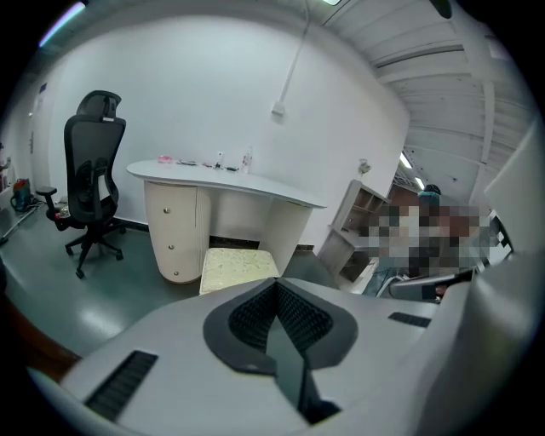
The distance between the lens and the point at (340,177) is one thousand one hundred ninety-eight millimetres.
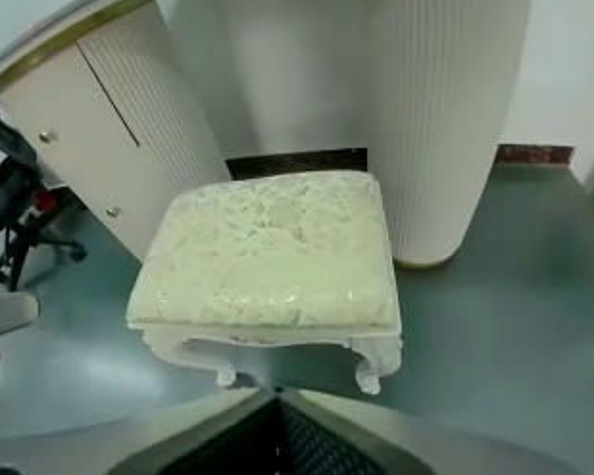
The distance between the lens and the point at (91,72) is three hundred seventy-three millimetres.
